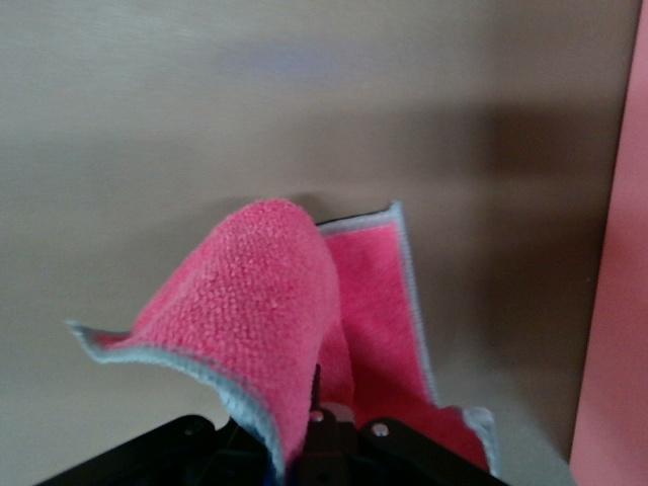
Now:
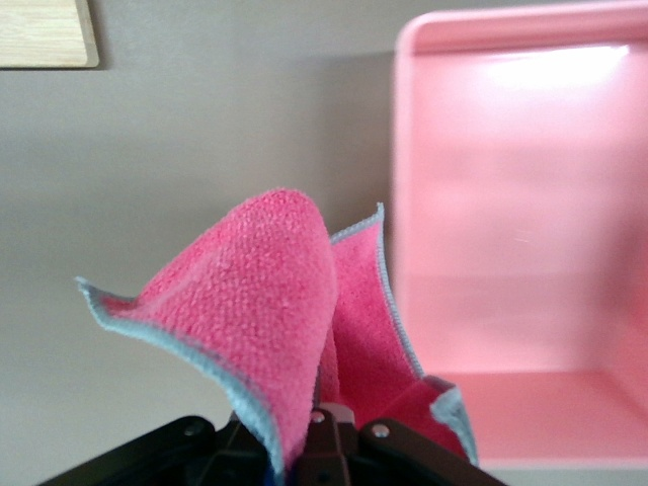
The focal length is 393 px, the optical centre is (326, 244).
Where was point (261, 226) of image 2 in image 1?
moved
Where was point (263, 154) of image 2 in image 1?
[369, 135]
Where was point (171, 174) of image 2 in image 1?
[196, 187]
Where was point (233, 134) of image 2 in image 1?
[311, 99]
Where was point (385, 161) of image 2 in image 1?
[601, 130]
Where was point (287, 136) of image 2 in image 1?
[415, 95]
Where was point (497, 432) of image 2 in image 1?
out of view
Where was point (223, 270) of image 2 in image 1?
moved
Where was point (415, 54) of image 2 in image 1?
out of view
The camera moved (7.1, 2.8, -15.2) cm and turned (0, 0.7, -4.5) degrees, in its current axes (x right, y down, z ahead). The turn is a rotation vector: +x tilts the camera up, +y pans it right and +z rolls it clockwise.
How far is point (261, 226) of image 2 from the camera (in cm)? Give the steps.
In image 1: it moved, so can't triangulate
Estimated depth ≈ 13.4 cm
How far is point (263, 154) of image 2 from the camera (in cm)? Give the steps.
In image 1: (369, 135)
Lens distortion: small
Without the rotation = (369, 135) rotated by (0, -0.7, 4.5) degrees = (373, 139)
Disparity in x = 373 − 263 = 110 px
Pixels from centre = 373 − 326 = 47 px
Depth = (focal length × move right − pixels from centre × move ahead) ÷ disparity = (393 × 7.1 − 47 × (-15.2)) ÷ 110 = (2790.3 − (-714.4)) ÷ 110 = 3504.7 ÷ 110 = 31.9 cm
